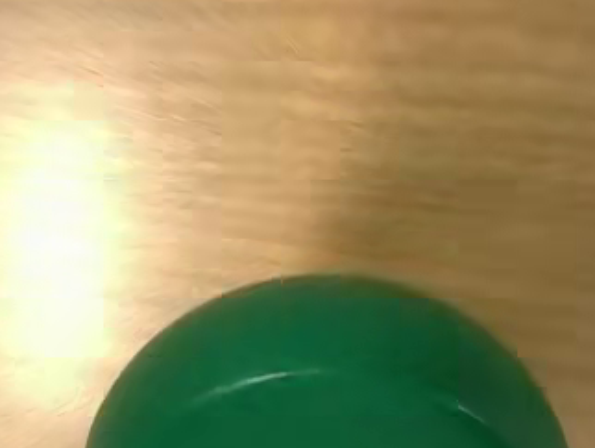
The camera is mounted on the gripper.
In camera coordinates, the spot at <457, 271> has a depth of 14.0 centimeters.
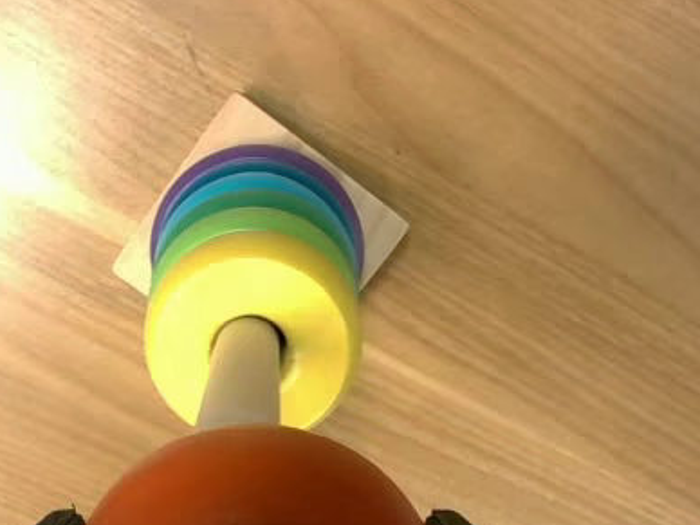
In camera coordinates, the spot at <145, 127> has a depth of 27.2 centimeters.
